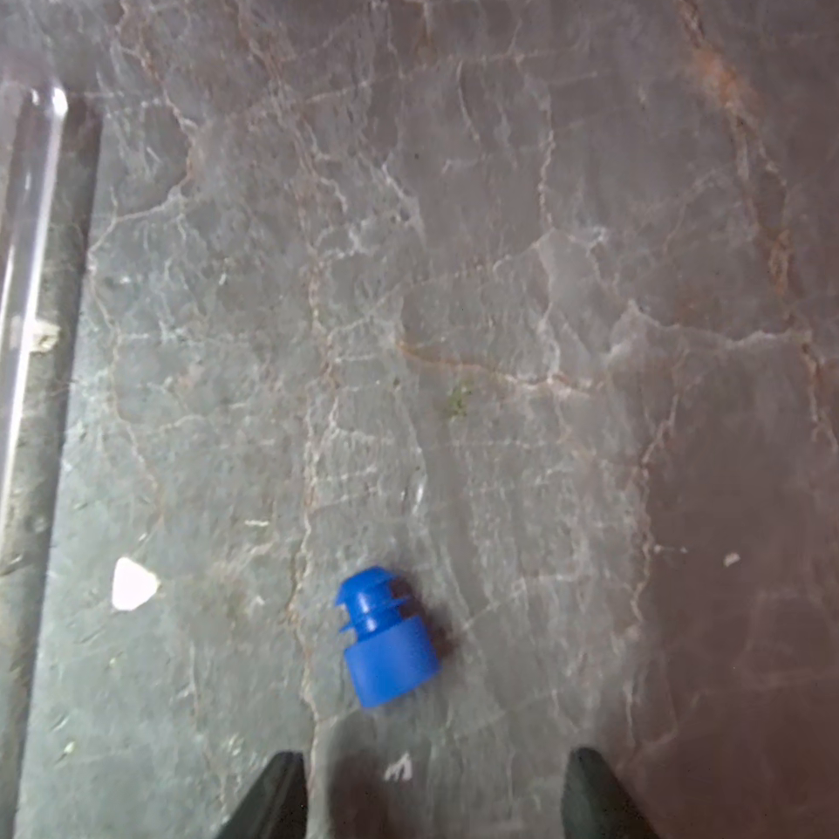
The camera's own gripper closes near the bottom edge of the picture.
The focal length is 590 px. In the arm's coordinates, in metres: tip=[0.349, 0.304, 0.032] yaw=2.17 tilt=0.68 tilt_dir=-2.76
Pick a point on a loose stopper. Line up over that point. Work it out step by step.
Loose stopper: at (385, 643)
Spot straight below the gripper: (412, 760)
Gap right in the picture ≈ -0.007 m
Gap up in the picture ≈ 0.022 m
Picture right, in the arm's axes = (cos(yaw), sin(yaw)) = (cos(2.17), sin(2.17)) = (-0.564, 0.826)
Picture up, in the arm's axes = (-sin(yaw), cos(yaw)) = (-0.826, -0.564)
Move = gap right × picture right + gap up × picture up = -0.007 × (-0.564, 0.826) + 0.022 × (-0.826, -0.564) = (-0.014, -0.018) m
Target = tip + move = (0.349, 0.304) + (-0.014, -0.018) = (0.335, 0.286) m
Length of the move = √((-0.014)² + (-0.018)²) = 0.023 m
Lined up before moving (within 0.02 m)? 0.023 ≥ 0.02, so no
